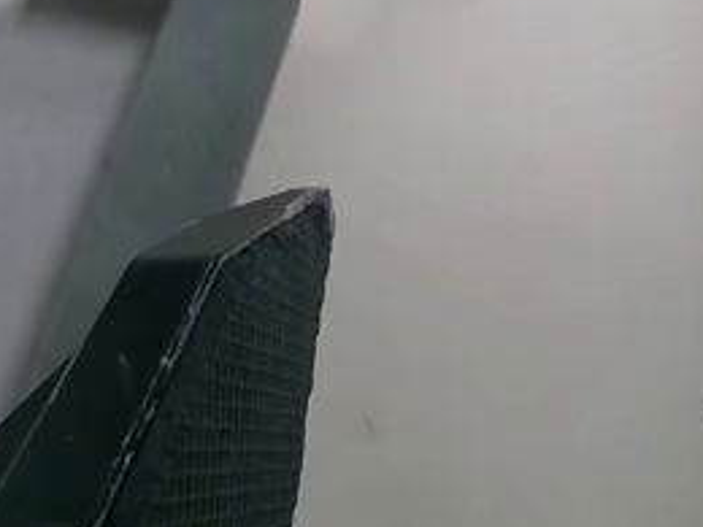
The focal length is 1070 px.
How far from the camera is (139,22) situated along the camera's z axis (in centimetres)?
24.5

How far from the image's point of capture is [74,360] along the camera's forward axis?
7.4 centimetres

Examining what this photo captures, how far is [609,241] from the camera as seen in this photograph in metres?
0.208

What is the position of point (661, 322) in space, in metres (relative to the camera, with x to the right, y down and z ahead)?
(0.058, 0.012, 0.199)

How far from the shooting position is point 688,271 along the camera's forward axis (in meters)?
0.203

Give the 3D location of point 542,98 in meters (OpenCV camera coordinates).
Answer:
(0.041, -0.035, 0.225)

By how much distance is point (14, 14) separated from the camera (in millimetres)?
253

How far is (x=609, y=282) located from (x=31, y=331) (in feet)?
0.358

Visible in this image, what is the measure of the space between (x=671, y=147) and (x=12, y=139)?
138 millimetres

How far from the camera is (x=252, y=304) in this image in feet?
0.282

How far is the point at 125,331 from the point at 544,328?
0.447 feet

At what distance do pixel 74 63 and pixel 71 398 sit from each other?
0.186m

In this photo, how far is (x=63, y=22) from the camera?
250 mm

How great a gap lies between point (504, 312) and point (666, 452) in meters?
0.040

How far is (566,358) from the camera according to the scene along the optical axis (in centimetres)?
19.9

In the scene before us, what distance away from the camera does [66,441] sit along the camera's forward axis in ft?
0.226

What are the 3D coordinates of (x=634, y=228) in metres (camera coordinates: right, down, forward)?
(0.056, -0.007, 0.209)
